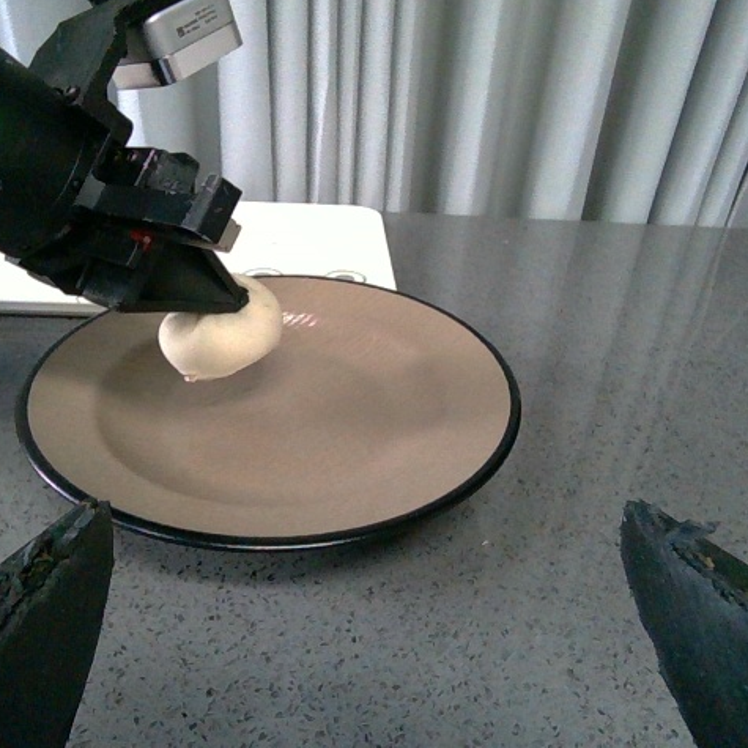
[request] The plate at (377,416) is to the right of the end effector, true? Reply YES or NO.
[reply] YES.
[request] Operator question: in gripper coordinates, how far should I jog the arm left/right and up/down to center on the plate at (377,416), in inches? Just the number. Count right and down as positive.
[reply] [1.1, 4.0]
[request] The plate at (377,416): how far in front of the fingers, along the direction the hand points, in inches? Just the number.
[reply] 7.2
